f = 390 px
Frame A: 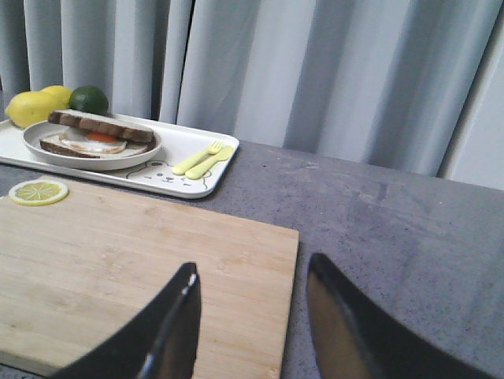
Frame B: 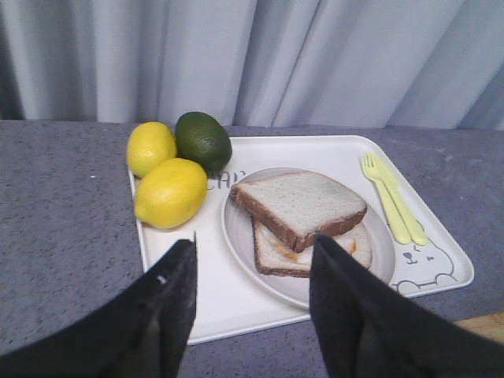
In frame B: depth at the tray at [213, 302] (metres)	0.367
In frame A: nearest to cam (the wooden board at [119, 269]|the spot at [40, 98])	wooden board at [119, 269]
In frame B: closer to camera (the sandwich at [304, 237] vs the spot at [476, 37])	sandwich at [304, 237]
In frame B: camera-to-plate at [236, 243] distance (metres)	0.416
